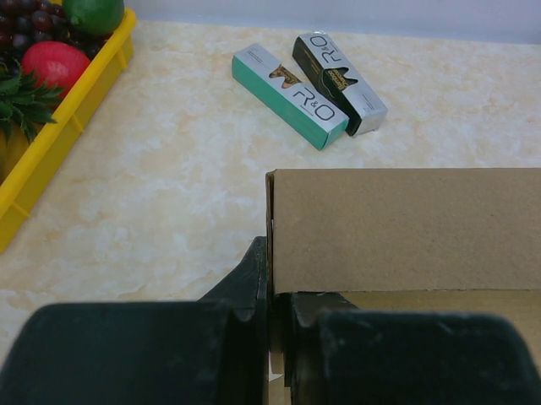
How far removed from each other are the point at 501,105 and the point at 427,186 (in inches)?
23.36

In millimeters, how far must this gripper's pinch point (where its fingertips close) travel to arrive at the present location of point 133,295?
260

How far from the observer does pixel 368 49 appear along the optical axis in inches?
23.06

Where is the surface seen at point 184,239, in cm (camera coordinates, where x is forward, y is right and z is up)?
(38.2, -10.4, -4.2)

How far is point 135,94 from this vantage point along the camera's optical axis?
0.470 m

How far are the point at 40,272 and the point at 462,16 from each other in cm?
77.8

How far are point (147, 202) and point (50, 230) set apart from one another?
0.108 meters

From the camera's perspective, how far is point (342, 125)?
0.452 m

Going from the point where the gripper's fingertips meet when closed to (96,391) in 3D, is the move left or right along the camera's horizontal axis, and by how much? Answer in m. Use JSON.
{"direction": "left", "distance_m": 0.017}

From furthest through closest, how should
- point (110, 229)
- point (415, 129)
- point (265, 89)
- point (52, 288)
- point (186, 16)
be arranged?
point (186, 16)
point (415, 129)
point (265, 89)
point (110, 229)
point (52, 288)

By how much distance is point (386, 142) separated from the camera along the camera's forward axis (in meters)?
0.490

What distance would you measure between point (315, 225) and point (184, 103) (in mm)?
428

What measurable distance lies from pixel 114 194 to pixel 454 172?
381mm

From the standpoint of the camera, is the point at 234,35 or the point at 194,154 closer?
the point at 194,154

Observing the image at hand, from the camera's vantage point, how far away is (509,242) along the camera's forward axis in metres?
0.094

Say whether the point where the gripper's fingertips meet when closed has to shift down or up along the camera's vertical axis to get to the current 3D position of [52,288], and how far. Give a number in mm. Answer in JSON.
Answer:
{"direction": "down", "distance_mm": 69}

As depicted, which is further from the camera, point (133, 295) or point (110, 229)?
point (110, 229)

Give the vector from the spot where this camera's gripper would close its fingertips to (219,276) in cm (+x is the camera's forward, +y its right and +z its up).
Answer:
(21.8, -6.3, -6.2)

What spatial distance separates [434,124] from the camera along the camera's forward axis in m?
0.520

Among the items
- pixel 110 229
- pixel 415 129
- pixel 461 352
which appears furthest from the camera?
pixel 415 129

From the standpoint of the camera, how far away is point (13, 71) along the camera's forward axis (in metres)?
0.385

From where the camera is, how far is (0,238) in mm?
334

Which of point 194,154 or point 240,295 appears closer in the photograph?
point 240,295

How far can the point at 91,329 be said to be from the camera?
1.28 inches

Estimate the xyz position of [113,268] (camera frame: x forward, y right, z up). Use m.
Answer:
(0.356, -0.175, -0.071)

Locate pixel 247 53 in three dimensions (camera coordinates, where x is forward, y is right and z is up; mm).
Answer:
(480, -40, 219)

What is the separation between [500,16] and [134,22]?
2.131 feet
